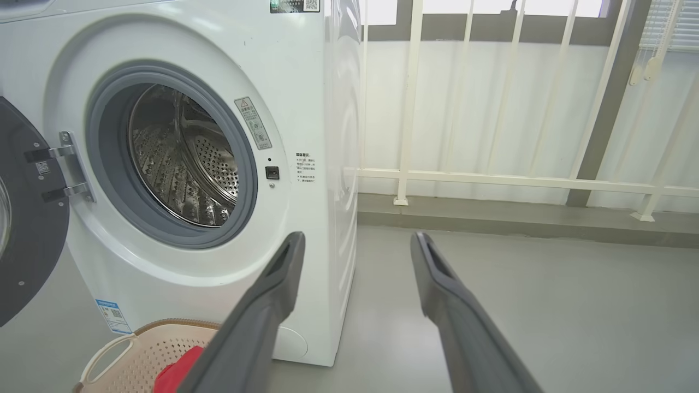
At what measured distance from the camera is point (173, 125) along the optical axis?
2.331 feet

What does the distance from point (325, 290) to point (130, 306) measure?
470mm

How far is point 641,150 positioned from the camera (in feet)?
3.420

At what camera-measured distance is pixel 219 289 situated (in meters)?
0.520

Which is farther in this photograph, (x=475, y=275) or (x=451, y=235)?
(x=451, y=235)

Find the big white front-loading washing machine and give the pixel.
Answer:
[306,109]

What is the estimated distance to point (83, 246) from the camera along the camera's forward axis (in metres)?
0.542

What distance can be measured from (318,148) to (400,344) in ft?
1.753

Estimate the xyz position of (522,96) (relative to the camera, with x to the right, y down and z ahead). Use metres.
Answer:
(0.730, -0.405, 1.085)

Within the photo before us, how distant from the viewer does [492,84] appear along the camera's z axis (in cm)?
108.0

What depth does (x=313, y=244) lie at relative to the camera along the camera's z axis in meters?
0.452

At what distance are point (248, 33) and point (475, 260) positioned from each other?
998mm

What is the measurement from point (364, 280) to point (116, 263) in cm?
63.9

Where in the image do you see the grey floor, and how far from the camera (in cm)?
[546,305], 76.1 cm

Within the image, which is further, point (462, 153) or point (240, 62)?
point (462, 153)

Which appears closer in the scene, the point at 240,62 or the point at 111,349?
the point at 240,62

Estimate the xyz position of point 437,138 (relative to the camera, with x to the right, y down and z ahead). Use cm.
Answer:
(40.5, -24.9, 119.0)

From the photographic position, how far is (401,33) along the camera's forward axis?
1034mm

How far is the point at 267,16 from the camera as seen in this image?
0.339 metres
